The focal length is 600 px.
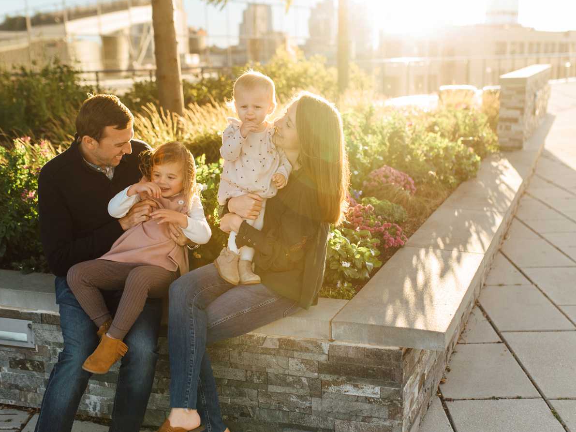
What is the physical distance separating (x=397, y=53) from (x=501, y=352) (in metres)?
56.8

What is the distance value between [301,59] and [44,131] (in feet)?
26.9

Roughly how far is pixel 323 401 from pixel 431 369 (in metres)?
0.63

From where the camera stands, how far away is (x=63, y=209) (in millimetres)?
2864

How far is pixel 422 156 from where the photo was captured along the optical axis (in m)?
5.81

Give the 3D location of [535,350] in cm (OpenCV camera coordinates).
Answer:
(146, 79, 353)

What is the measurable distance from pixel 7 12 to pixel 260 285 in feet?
49.0

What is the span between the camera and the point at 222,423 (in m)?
2.72

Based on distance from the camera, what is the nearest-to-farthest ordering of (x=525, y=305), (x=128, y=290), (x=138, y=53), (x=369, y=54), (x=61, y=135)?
(x=128, y=290) → (x=525, y=305) → (x=61, y=135) → (x=138, y=53) → (x=369, y=54)

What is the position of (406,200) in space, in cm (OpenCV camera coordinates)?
(96, -13, 488)

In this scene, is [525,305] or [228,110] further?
[228,110]

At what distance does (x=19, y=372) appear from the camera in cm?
323

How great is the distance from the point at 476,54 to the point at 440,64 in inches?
2175

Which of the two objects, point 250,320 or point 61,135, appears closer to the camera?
point 250,320

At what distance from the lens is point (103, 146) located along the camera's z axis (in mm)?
2912

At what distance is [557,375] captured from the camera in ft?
10.7

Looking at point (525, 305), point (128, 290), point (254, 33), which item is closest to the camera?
point (128, 290)

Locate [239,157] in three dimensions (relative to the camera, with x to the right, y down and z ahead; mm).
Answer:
(-234, -281, 2908)

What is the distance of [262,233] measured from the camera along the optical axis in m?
2.79

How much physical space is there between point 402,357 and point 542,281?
2.42 meters

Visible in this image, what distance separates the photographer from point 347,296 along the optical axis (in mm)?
3155

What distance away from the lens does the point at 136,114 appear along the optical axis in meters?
7.76

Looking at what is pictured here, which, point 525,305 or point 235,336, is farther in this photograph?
point 525,305
